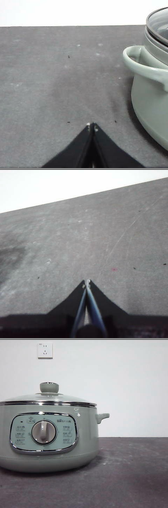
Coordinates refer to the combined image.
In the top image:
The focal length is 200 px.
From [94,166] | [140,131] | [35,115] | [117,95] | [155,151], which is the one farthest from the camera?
[117,95]

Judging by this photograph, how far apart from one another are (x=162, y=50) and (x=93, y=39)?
16.60 inches

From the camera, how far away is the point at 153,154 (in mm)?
253

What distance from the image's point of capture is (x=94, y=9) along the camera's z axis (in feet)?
2.339

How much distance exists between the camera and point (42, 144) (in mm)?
270

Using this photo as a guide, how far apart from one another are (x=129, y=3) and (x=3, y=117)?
1.933ft

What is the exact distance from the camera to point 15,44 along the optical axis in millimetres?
582

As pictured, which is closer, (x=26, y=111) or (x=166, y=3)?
(x=26, y=111)

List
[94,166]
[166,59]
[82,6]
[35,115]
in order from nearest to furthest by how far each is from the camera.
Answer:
[94,166] < [166,59] < [35,115] < [82,6]

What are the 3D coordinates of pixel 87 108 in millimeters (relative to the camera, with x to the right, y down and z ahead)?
(6, 41, 333)

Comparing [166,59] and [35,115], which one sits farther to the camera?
[35,115]

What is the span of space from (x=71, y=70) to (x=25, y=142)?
212 mm

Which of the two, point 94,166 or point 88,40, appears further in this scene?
point 88,40

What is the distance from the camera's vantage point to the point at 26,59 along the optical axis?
500 millimetres

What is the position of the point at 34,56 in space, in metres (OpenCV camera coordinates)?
(-0.125, -0.070, 0.512)

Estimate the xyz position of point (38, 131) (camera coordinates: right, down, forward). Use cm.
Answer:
(-6.6, 6.9, 29.1)

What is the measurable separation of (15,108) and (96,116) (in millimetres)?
137

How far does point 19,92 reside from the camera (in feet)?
1.233

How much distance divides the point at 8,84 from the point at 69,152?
34.3 centimetres

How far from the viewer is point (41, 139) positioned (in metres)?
0.278

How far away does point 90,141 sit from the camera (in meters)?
0.106

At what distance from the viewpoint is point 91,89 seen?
0.382 meters

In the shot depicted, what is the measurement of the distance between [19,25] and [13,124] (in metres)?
0.524
